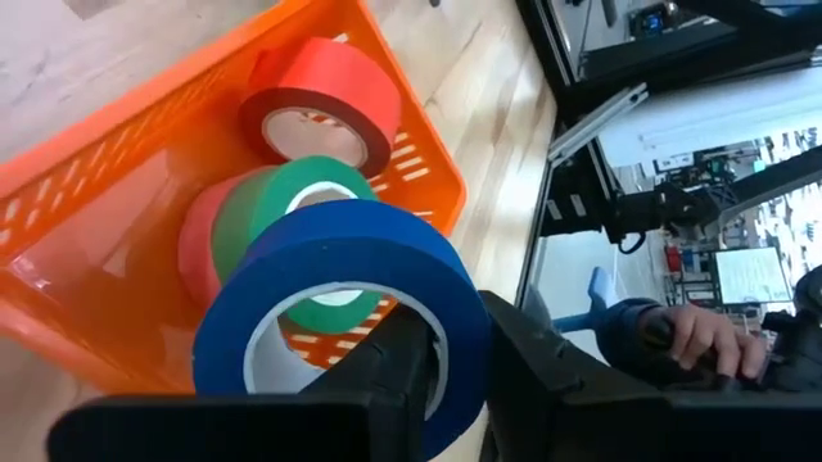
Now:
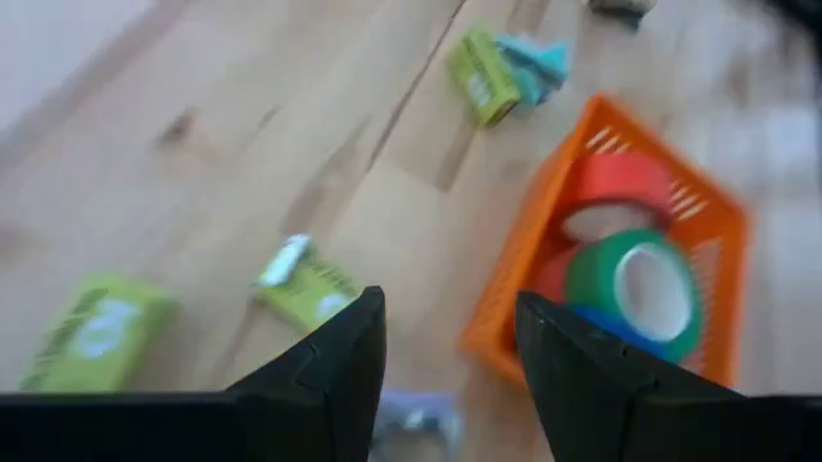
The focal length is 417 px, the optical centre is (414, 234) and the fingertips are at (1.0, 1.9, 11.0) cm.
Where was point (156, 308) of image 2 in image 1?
out of view
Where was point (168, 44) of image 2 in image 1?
out of view
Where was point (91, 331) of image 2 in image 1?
out of view
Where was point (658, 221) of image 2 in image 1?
[370, 160]
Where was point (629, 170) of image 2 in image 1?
[359, 75]
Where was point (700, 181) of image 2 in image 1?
[431, 143]
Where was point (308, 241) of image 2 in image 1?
out of view
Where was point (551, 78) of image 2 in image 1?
out of view
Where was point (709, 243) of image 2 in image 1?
[419, 214]
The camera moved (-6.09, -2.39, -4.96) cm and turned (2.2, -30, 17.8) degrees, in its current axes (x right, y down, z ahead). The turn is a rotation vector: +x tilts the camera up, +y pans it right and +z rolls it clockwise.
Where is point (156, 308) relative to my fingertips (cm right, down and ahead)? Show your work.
Same point in image 1: out of view, so can't triangulate
Depth by eye ≈ 15.9 cm
Right of the camera ≈ -10.0 cm
Down from the camera ≈ 2.8 cm
Offset = (right, down, depth) - fingertips = (-10.0, 2.8, 15.9) - (1.0, 1.9, 11.0) = (-11.0, 0.9, 4.9) cm
Between the fingers? no
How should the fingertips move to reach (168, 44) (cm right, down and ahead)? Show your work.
Same point in image 1: out of view, so can't triangulate
Depth by eye ≈ 21.0 cm
Right of the camera ≈ -12.5 cm
Down from the camera ≈ -9.7 cm
Offset = (right, down, depth) - fingertips = (-12.5, -9.7, 21.0) - (1.0, 1.9, 11.0) = (-13.5, -11.6, 10.0) cm
Between the fingers? no
